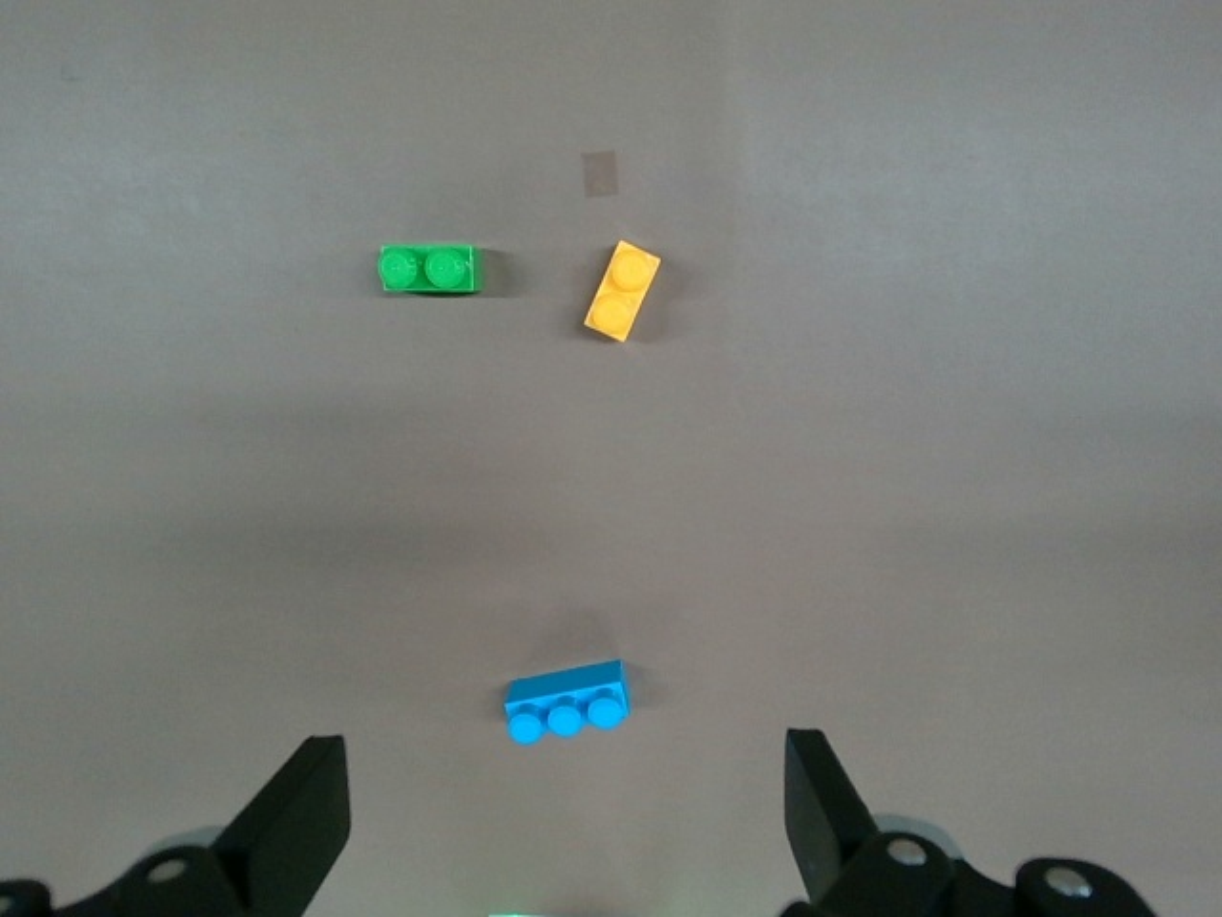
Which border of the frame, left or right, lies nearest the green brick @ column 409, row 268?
Left

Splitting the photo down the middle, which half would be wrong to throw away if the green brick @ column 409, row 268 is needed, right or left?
Left

